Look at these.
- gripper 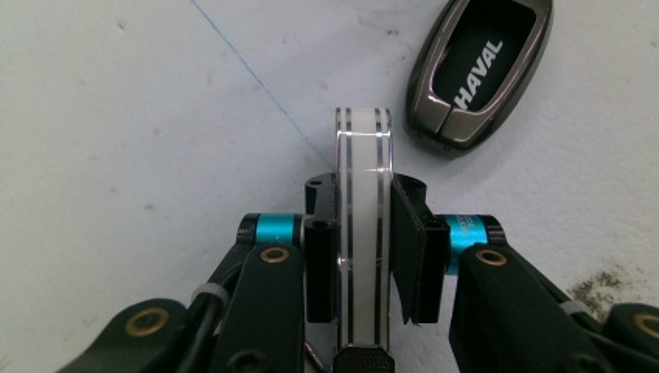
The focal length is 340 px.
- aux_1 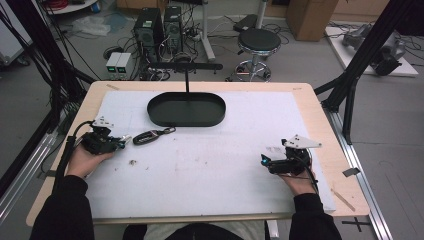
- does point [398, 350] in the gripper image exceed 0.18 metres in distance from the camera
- No.
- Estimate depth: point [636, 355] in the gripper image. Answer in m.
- 0.051 metres.
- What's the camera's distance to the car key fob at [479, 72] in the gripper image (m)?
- 0.127 metres.
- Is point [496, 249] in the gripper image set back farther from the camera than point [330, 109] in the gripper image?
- No.
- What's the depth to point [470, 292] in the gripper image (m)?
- 0.067 metres.
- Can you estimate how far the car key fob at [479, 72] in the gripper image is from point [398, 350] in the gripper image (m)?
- 0.103 metres.
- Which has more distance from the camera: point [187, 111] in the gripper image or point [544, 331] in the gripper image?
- Point [187, 111] in the gripper image.
